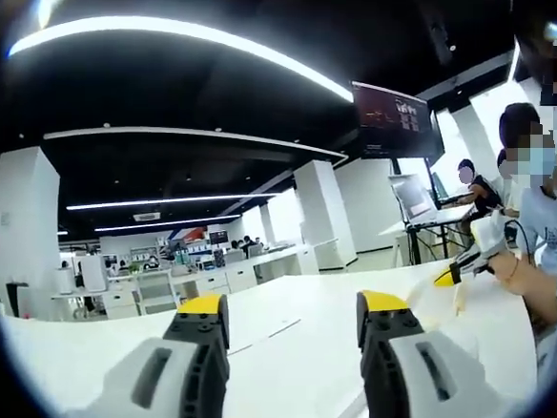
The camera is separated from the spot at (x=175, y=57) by 4.6ft.
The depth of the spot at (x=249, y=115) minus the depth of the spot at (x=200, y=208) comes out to -9.4ft.
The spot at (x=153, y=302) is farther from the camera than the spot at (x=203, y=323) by 5.4ft.
